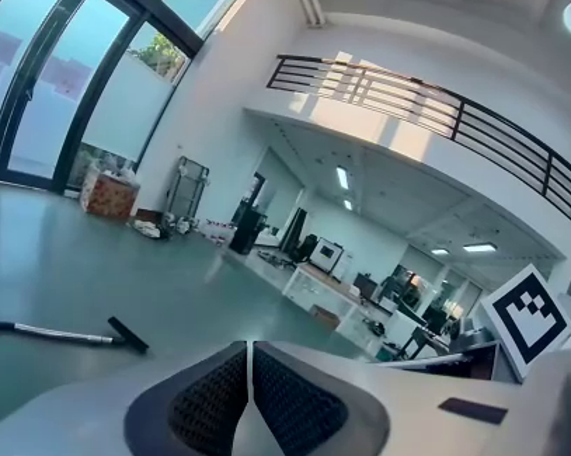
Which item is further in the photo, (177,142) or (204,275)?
(177,142)

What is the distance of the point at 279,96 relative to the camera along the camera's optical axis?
3.184 meters

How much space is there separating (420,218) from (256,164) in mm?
4048

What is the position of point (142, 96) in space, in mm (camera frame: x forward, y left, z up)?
(2115, 1762, 1760)

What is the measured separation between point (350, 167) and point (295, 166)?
193.9cm

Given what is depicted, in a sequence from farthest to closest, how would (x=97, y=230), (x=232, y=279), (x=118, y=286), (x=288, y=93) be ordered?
(x=288, y=93)
(x=232, y=279)
(x=97, y=230)
(x=118, y=286)

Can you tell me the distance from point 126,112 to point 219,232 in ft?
8.964

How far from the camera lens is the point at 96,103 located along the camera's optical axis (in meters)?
1.628

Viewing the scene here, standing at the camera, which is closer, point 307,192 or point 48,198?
point 48,198

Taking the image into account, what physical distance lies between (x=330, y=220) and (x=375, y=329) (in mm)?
4302

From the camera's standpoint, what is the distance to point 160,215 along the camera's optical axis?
286.4cm

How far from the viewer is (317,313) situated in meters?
2.832

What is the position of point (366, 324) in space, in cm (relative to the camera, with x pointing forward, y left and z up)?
(451.5, -189.2, -214.5)

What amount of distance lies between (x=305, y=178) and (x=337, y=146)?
318.1 cm

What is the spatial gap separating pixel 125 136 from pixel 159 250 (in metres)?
1.627

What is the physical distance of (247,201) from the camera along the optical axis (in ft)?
17.423

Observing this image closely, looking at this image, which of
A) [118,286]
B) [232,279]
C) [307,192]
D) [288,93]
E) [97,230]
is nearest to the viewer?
[118,286]

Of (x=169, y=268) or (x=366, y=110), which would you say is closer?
(x=169, y=268)

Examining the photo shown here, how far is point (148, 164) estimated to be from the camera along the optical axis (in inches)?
96.71

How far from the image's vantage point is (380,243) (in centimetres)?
723.1

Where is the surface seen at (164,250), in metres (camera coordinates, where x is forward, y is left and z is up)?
(2.116, 1.339, -0.246)

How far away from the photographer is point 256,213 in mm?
4691

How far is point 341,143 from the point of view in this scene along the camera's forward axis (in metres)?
3.756
